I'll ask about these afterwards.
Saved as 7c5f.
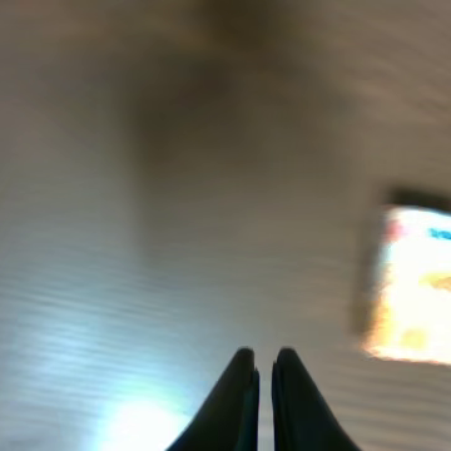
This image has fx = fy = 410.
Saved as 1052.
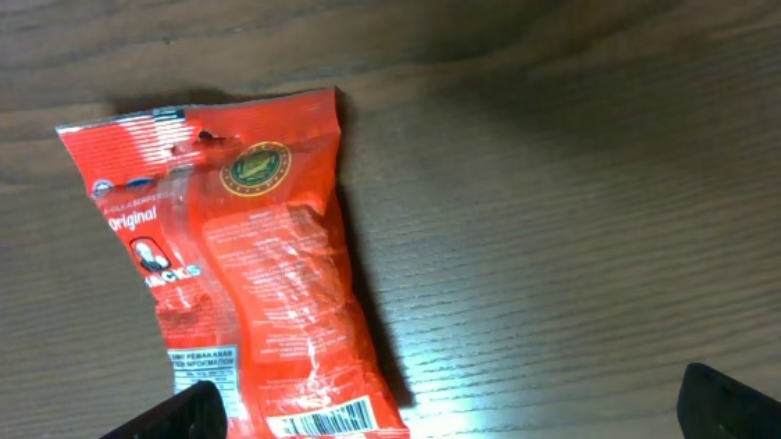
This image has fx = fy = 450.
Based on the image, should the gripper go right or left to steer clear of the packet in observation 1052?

Right

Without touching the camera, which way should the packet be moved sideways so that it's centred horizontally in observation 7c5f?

Left

